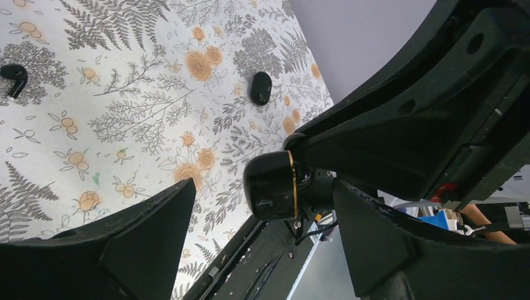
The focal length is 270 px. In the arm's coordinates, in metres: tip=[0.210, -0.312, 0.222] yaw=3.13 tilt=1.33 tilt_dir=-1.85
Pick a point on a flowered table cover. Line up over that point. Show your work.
Flowered table cover: pixel (133, 118)
Where the gripper would land: (256, 187)
Gap right in the image ≈ -0.002 m
Gap up in the image ≈ 0.111 m
Image right, in the arm's axes = (cos(yaw), sin(yaw)) = (cos(3.13), sin(3.13)) = (-1.000, 0.012)
Image up, in the arm's axes = (-sin(yaw), cos(yaw)) = (-0.012, -1.000)
Move = gap right · image right + gap up · image up = -0.002 · (-1.000, 0.012) + 0.111 · (-0.012, -1.000) = (0.001, -0.111) m
New position = tip + move = (0.210, -0.312) + (0.001, -0.111) = (0.211, -0.423) m
Distance to move = √(0.001² + (-0.111)²) = 0.111 m
Lined up before moving (within 0.02 m)? 0.111 ≥ 0.02, so no
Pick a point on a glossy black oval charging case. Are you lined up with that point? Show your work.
Glossy black oval charging case: pixel (262, 81)
Where the gripper would land: (256, 187)
Gap right in the image ≈ 0.191 m
Gap up in the image ≈ 0.247 m
Image right, in the arm's axes = (cos(yaw), sin(yaw)) = (cos(3.13), sin(3.13)) = (-1.000, 0.012)
Image up, in the arm's axes = (-sin(yaw), cos(yaw)) = (-0.012, -1.000)
Move = gap right · image right + gap up · image up = 0.191 · (-1.000, 0.012) + 0.247 · (-0.012, -1.000) = (-0.194, -0.245) m
New position = tip + move = (0.210, -0.312) + (-0.194, -0.245) = (0.016, -0.557) m
Distance to move = √((-0.194)² + (-0.245)²) = 0.313 m
Lined up (within 0.02 m)? 0.313 ≥ 0.02, so no
